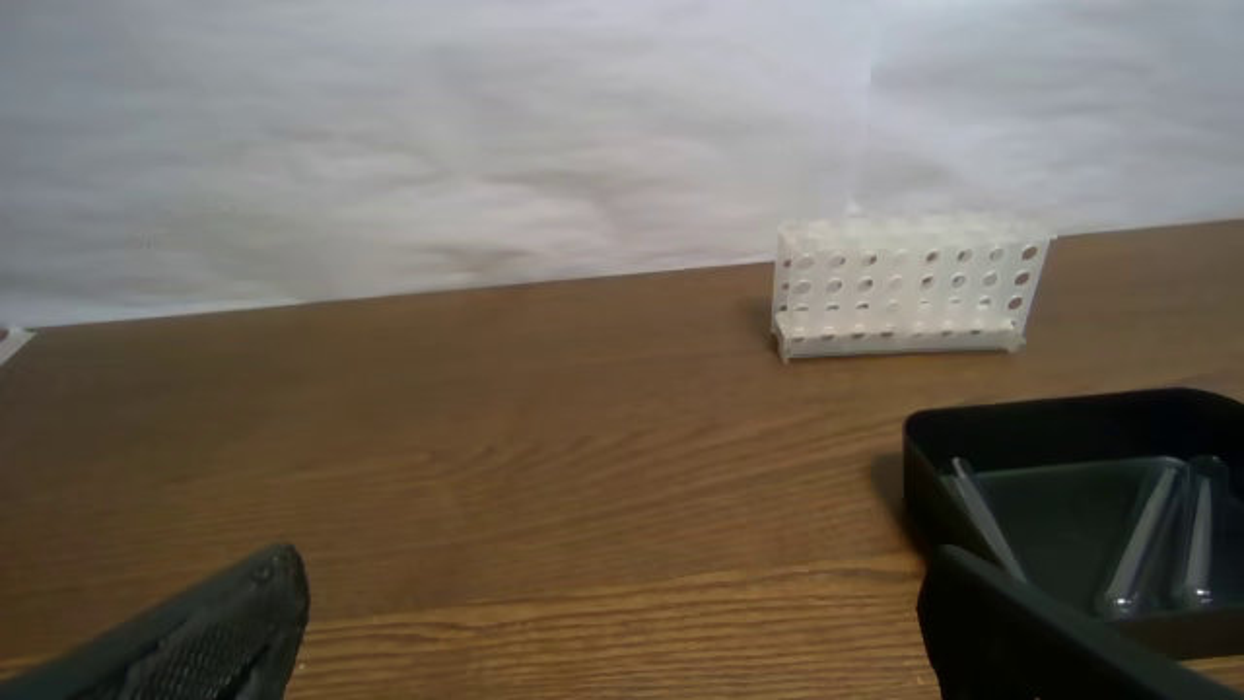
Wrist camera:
A gripper closing on the translucent white perforated plastic rack seen at [891, 284] needs an opening of about 10 centimeters.
The longest side of the translucent white perforated plastic rack seen at [891, 284] is approximately 19 centimeters.
